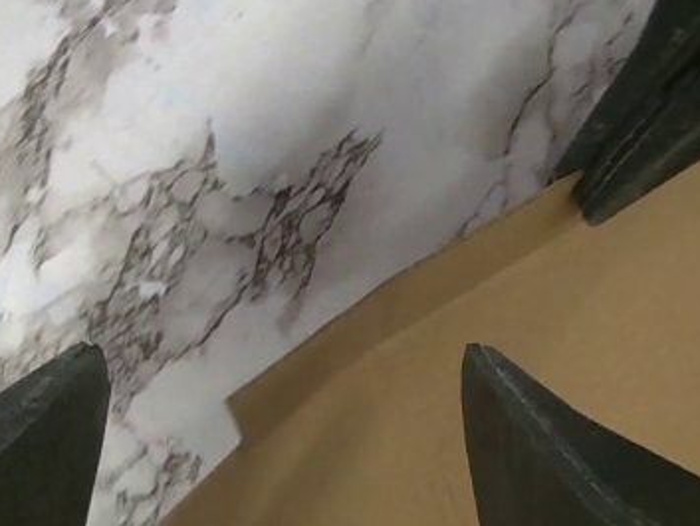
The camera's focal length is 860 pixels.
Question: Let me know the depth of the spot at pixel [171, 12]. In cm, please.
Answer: I'd estimate 28.3cm.

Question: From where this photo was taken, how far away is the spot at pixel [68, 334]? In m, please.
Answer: Around 0.271m.

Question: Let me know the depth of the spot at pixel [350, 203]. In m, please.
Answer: Roughly 0.293m.

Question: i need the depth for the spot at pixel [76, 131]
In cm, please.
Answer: I'd estimate 27.4cm.

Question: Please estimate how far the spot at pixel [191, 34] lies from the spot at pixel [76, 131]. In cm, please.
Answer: I'd say 5.0cm.

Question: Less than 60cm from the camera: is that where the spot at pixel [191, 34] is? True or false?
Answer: True.

